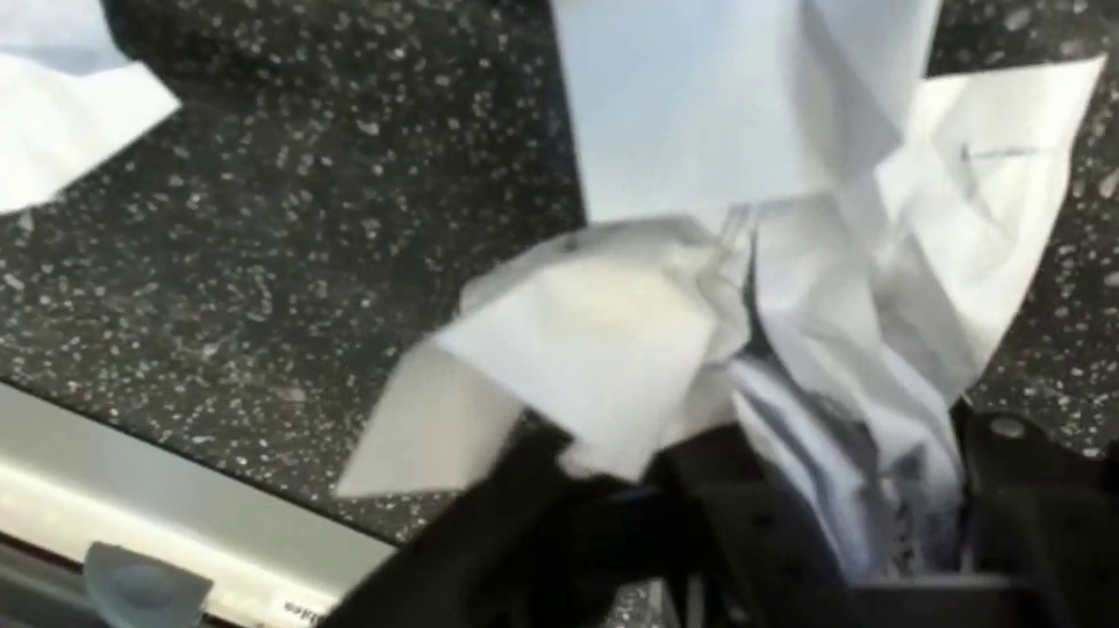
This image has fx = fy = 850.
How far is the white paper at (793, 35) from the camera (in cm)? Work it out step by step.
True span ≈ 3.7 cm
Opposite edges: (558, 35), (930, 35)
Span in pixels = 930 − 558 = 372 px
Depth = focal length × true span ÷ span in pixels = 850 × 3.7 ÷ 372 = 8.5 cm
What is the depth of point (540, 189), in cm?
16.3
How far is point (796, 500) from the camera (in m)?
0.102
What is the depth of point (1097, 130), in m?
0.144
